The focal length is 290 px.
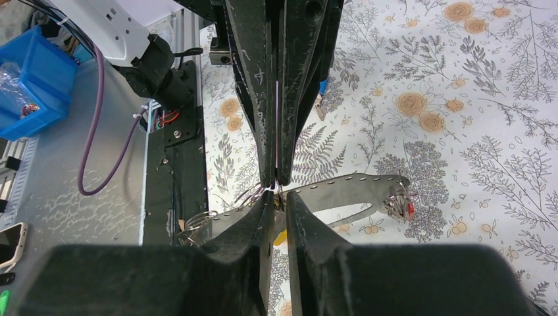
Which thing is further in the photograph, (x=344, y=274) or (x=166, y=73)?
(x=166, y=73)

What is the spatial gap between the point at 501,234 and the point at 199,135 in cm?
46.0

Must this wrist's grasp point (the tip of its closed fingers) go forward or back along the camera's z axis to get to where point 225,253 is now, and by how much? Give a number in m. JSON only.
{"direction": "back", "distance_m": 0.079}

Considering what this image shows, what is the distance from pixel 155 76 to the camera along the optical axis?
462mm

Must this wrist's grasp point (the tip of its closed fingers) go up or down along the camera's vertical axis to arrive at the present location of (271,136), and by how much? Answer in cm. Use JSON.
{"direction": "up", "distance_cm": 3.0}

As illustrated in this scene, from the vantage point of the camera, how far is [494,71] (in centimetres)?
38.3

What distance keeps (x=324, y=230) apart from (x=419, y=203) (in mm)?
302

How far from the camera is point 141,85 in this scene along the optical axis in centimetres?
46.5

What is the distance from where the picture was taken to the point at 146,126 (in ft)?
1.894

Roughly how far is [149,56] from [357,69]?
332mm

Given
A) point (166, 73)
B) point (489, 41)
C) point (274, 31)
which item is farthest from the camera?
point (166, 73)

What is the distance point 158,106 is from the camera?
0.590 meters

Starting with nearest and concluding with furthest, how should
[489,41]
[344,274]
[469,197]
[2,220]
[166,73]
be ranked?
[344,274] → [469,197] → [489,41] → [166,73] → [2,220]

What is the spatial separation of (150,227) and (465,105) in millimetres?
505

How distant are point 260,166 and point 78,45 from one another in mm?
894

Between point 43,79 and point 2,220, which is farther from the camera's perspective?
point 43,79

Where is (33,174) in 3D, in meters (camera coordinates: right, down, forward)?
(-0.567, 0.031, 0.642)

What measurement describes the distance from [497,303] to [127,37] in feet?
1.606

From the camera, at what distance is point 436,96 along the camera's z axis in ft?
1.303

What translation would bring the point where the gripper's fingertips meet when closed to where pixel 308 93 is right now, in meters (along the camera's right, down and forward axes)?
(0.017, -0.059, 0.021)

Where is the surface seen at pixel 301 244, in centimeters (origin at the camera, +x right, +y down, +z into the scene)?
(0.6, 2.3, 7.9)

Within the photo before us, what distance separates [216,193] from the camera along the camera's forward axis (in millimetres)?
455

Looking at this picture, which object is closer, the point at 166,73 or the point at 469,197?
the point at 469,197

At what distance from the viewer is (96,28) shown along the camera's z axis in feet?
1.224

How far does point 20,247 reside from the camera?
0.544 meters

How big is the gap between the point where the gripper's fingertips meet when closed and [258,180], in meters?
0.291

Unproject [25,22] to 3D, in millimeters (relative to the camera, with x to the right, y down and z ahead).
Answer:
(-698, -380, 771)
